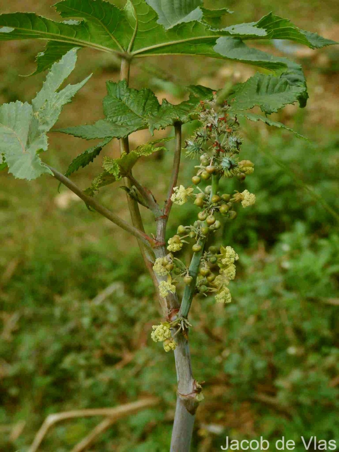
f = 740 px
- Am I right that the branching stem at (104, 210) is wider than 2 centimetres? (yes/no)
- no
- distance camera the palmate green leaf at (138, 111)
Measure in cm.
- I'd estimate 68.9 centimetres.
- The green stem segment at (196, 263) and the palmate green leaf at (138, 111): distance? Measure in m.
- About 0.159 metres apart.
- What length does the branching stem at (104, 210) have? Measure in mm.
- Roughly 121 millimetres at its longest.
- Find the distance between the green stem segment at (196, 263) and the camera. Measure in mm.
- Maybe 633 millimetres.
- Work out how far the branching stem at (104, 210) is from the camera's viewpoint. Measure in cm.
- I'd estimate 66.0 centimetres.
